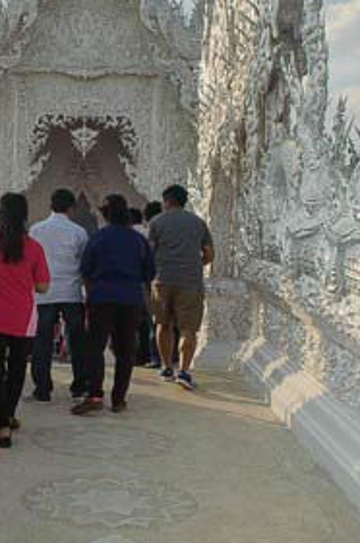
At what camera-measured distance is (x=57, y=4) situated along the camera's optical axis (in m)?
9.48

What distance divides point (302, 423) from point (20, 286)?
154 centimetres

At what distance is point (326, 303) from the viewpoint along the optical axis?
4.07 m

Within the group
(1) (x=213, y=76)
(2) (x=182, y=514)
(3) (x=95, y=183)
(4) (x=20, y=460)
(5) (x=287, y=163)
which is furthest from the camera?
(3) (x=95, y=183)

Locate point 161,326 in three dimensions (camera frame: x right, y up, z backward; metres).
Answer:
(-0.13, -0.37, -5.65)

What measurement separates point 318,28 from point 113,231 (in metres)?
2.57

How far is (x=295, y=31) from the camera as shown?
6.45 metres

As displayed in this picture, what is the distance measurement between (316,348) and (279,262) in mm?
1088

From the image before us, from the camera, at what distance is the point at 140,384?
5.66 meters

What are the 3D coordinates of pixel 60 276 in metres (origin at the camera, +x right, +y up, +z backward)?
(-0.70, -0.03, -4.94)

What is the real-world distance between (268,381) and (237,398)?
225mm

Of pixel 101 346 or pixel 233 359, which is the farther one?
pixel 233 359

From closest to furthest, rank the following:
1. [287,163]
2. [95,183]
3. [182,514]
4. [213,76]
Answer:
1. [182,514]
2. [287,163]
3. [213,76]
4. [95,183]

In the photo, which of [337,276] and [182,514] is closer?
[182,514]

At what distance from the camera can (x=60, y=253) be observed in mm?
4901

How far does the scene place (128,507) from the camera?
3.11 m

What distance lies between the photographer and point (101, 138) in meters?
11.2

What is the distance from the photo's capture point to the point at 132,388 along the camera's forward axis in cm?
550

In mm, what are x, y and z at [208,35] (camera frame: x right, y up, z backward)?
(272, 2327, -8353)

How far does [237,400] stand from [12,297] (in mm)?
1971

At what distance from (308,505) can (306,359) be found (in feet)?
5.29

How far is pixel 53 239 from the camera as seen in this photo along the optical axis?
489 centimetres
